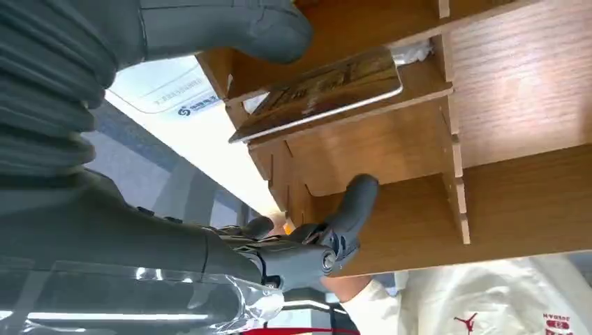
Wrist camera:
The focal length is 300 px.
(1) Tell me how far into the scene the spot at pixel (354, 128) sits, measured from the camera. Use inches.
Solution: 7.6 in
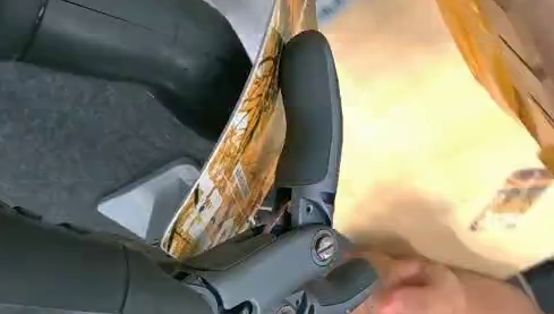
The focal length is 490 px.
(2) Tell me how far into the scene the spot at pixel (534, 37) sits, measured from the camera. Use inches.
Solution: 7.4 in
